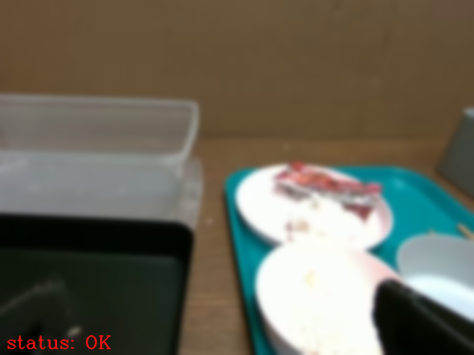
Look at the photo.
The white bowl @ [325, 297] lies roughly 219mm from the fingertips.
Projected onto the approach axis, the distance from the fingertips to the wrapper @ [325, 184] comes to 292mm.
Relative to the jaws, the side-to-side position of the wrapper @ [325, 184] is 131mm to the right.
